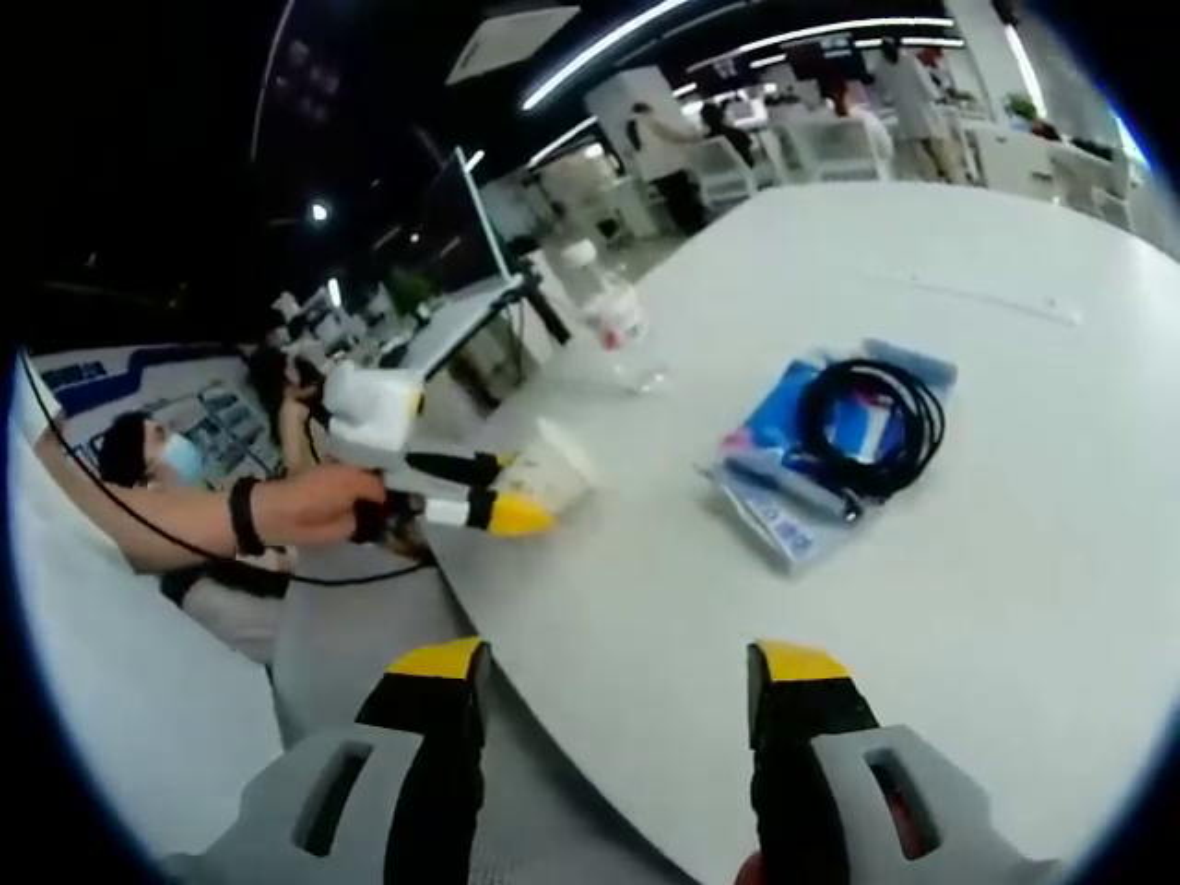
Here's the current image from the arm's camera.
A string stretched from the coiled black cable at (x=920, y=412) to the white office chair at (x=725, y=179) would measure 2.889m.
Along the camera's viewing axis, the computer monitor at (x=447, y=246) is 0.605m out.
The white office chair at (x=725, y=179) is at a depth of 2.207m.
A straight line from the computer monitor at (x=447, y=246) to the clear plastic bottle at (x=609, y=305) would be 0.461m long.
